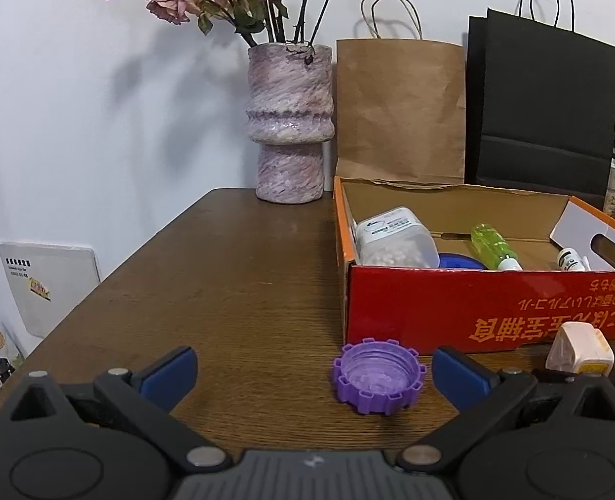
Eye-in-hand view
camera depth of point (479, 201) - 422 mm
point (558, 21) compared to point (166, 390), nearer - Point (166, 390)
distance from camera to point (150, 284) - 332 mm
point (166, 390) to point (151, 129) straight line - 669 mm
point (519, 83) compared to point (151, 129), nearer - Point (519, 83)
